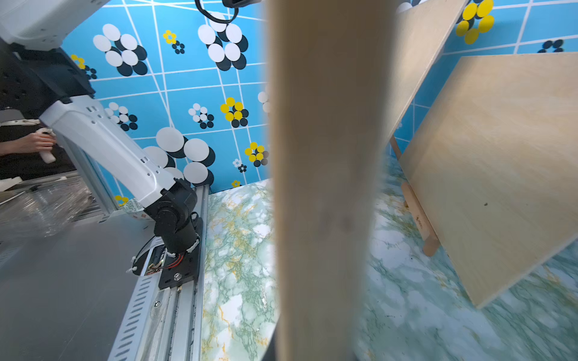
what is distance of the surface at <375, 327> to the camera
Answer: 299 mm.
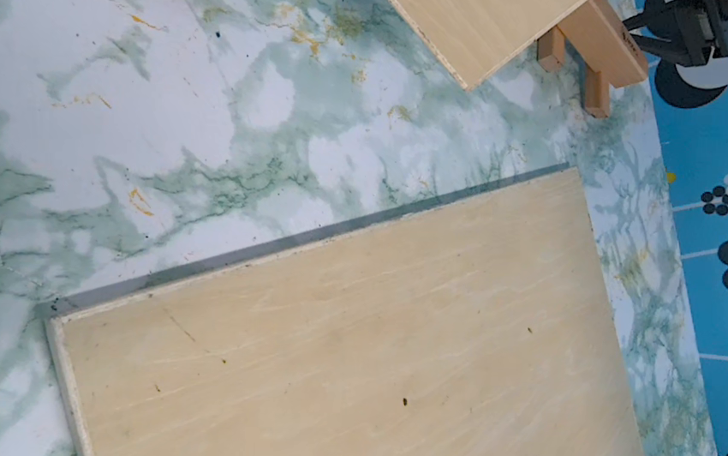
what is distance of the surface at <712, 155> to the camera
Answer: 760 mm.
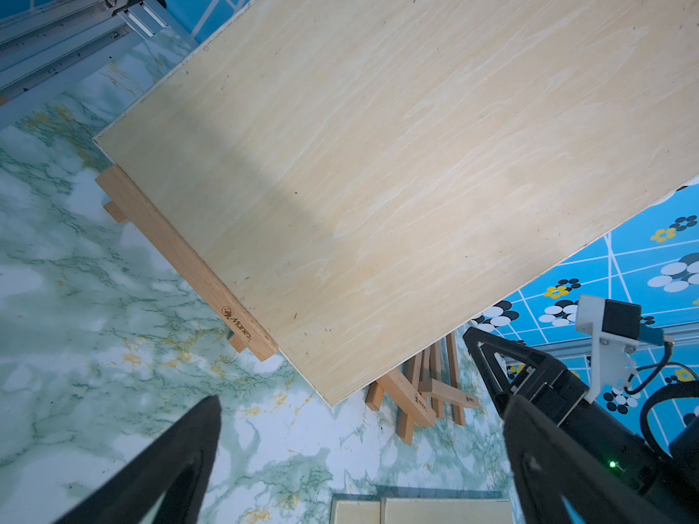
what is distance of the upright plywood board at <422, 182> to the camera
Answer: 233 mm.
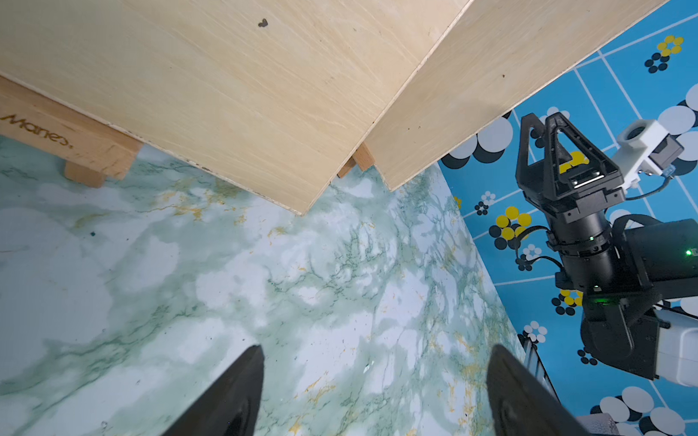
what is distance of the printed logo at <34, 125> to the camera
Answer: 159 mm.
